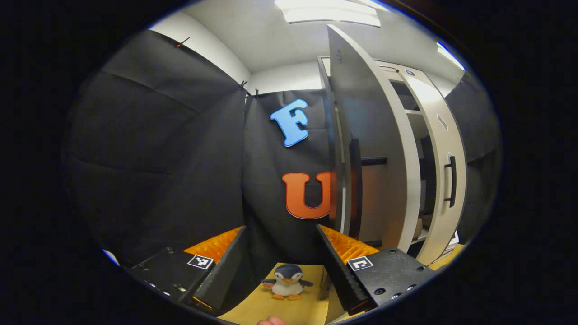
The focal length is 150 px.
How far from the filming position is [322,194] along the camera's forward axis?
34.65 inches

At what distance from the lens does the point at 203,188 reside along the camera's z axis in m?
0.55

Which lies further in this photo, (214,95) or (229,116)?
(229,116)

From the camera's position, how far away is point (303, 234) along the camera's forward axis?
816mm

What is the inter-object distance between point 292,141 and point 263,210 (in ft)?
1.75

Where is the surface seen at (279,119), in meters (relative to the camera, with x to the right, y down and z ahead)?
(-0.055, -0.358, 0.978)

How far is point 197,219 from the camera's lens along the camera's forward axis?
47.8cm

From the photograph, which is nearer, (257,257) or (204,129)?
(204,129)

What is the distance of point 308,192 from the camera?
89.3cm

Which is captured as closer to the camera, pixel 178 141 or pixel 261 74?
pixel 178 141

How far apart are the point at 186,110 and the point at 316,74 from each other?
5.363 ft

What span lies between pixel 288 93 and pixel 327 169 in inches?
28.59

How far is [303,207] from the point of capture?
0.86 metres

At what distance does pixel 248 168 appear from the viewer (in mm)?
860

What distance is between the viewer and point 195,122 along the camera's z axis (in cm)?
52.4

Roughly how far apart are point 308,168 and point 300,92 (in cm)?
68.6

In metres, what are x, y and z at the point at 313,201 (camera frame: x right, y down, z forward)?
(0.164, 0.270, 0.883)
